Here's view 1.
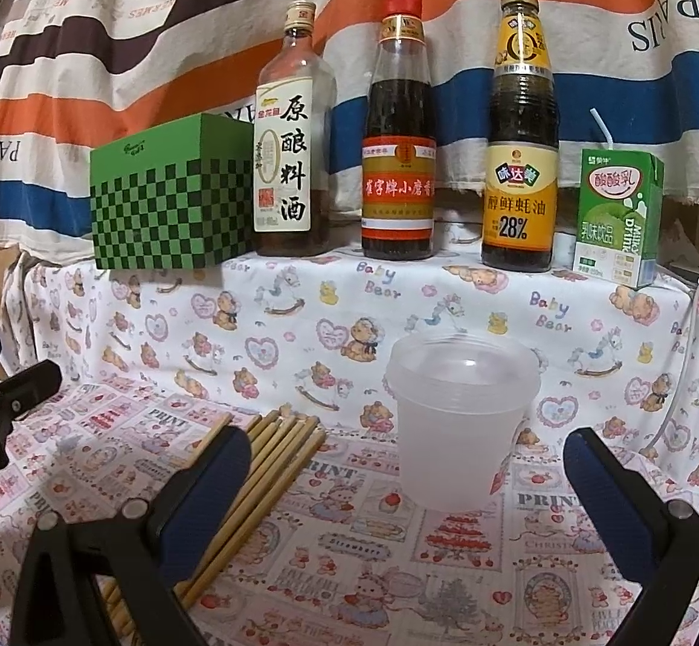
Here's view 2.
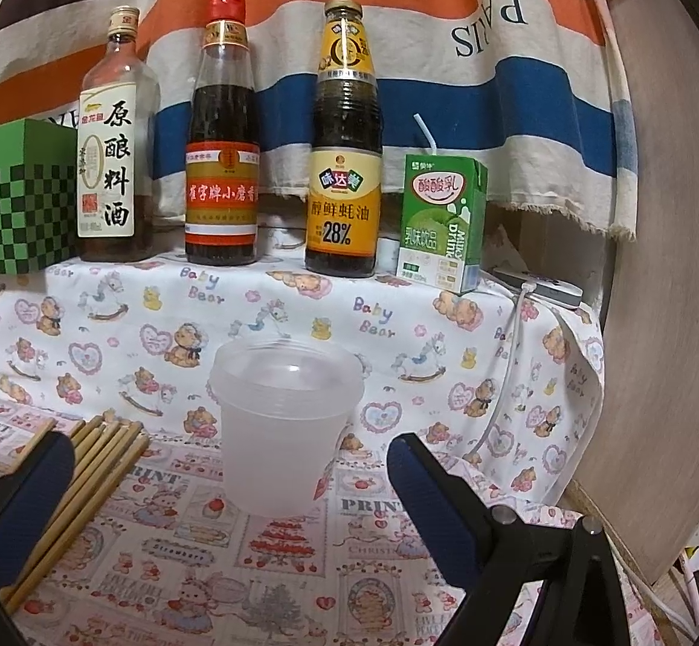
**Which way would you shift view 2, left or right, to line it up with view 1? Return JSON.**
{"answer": "right"}

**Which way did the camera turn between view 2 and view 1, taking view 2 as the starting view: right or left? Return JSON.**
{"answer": "left"}

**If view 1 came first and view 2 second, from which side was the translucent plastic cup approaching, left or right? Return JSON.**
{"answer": "right"}

